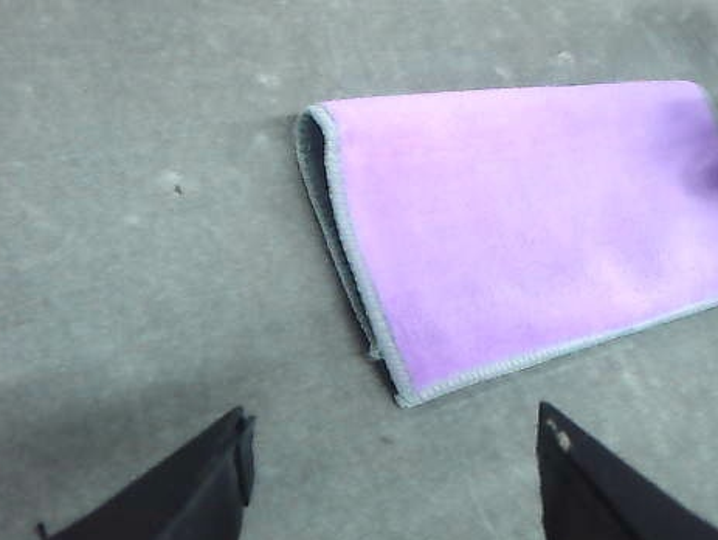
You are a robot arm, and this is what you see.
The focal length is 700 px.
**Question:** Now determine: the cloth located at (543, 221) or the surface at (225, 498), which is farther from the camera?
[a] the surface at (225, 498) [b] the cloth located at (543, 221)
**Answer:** b

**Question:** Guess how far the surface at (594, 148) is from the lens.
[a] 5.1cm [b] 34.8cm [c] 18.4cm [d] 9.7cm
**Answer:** b

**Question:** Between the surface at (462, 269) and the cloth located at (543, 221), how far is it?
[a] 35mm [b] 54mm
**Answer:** b

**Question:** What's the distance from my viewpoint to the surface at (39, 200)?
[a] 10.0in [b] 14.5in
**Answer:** a

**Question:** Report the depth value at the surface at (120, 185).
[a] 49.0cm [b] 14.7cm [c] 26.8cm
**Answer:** c

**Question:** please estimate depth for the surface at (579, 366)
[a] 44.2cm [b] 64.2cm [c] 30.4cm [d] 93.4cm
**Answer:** c

